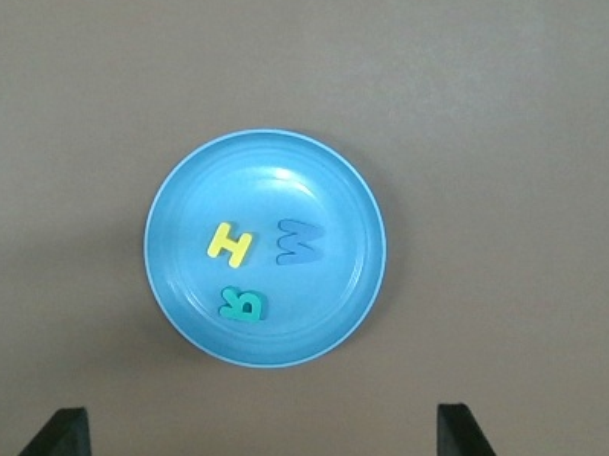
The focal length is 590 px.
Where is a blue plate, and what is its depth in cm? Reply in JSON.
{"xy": [264, 234], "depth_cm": 49.8}
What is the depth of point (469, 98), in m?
0.49
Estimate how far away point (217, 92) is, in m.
0.49
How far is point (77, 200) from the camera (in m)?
0.51
